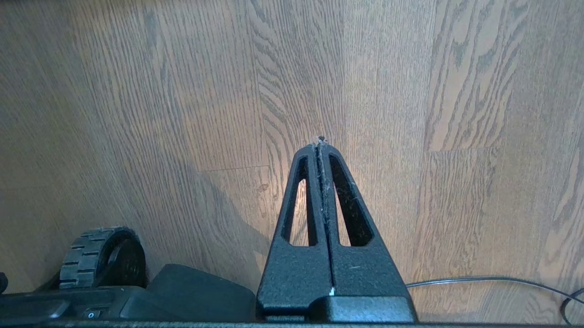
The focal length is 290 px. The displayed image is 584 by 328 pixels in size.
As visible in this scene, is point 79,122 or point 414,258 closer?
point 79,122

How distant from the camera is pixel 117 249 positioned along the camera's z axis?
1.498 feet

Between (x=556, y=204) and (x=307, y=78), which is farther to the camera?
(x=556, y=204)

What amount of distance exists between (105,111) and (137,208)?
170mm

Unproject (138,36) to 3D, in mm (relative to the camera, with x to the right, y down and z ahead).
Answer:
(-211, -179, 397)

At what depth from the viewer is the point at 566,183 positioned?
1.597 feet

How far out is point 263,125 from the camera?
17.59 inches

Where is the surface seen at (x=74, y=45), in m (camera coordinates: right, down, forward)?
(-0.301, -0.170, 0.402)

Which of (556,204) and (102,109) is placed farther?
(556,204)

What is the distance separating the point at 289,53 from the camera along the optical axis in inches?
15.94

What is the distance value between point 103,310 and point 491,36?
0.60 metres

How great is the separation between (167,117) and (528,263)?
2.266 ft

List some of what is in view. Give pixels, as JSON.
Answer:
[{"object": "thin cable", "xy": [492, 278]}]

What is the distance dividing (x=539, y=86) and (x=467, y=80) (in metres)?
0.11

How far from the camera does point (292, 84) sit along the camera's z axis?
42.2 centimetres

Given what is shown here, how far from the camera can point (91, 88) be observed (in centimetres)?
42.5

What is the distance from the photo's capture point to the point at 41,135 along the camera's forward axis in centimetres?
45.5

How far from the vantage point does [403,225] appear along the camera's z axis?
0.51 metres
